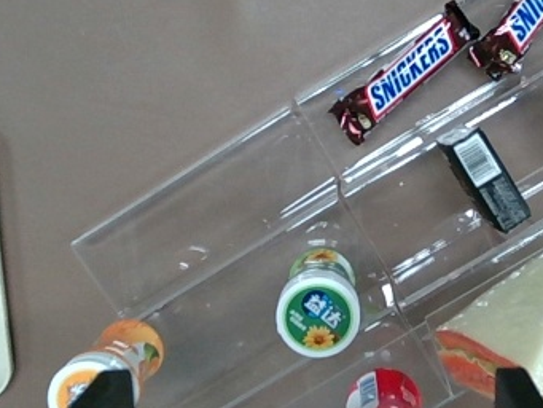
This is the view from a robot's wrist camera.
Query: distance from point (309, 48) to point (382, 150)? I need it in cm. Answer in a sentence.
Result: A straight line from point (309, 48) to point (382, 150) would be 11.3 centimetres long.
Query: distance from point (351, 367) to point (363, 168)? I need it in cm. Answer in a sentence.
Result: A straight line from point (351, 367) to point (363, 168) would be 18.9 centimetres long.
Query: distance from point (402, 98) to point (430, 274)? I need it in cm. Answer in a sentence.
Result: A straight line from point (402, 98) to point (430, 274) would be 17.2 centimetres long.
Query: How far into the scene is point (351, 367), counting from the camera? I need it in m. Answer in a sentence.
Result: Point (351, 367) is at a depth of 0.584 metres.
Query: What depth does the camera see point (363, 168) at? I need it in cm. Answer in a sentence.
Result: Measured from the camera, point (363, 168) is 55.5 centimetres away.
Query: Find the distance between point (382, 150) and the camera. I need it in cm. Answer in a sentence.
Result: Point (382, 150) is at a depth of 55.0 centimetres.
